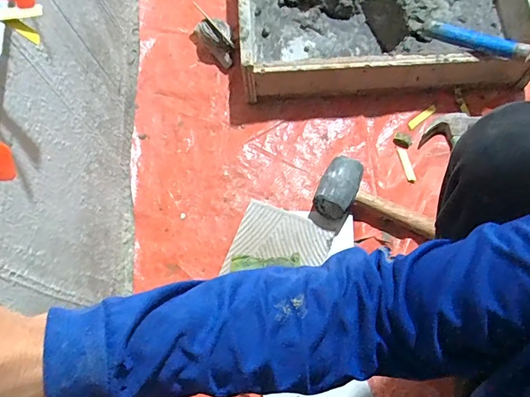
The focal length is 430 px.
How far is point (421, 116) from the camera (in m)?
0.77
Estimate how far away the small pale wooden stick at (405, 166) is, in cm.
74.0
